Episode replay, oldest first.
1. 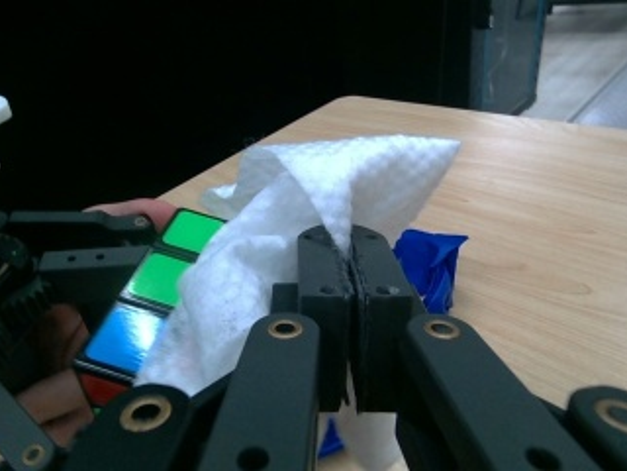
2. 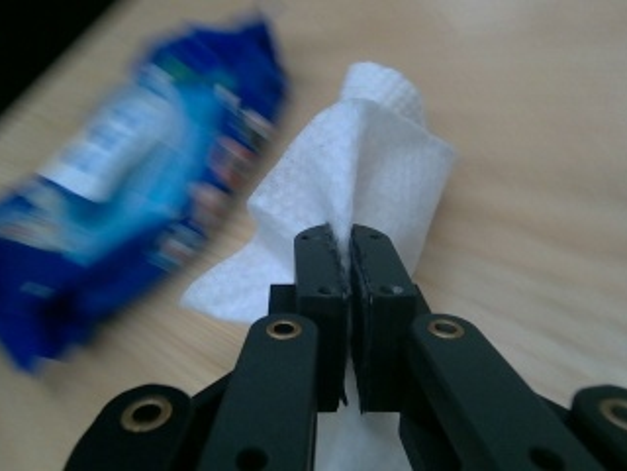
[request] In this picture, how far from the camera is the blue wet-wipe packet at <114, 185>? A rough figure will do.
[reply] 20 cm
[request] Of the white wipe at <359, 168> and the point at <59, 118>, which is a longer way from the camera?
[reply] the point at <59, 118>
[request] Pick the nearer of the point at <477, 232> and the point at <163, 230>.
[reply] the point at <477, 232>
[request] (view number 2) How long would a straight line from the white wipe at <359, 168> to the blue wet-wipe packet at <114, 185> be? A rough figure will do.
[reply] 13 cm
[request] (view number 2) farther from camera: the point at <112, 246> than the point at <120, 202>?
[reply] no
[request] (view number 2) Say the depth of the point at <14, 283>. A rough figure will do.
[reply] 19 cm
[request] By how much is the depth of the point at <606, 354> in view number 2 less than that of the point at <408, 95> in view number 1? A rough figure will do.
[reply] 126 cm
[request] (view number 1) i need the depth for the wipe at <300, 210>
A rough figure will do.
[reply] 11 cm
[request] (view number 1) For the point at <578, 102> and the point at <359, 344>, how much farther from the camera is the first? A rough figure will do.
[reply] 182 cm
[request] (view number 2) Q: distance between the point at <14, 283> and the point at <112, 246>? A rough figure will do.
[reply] 6 cm
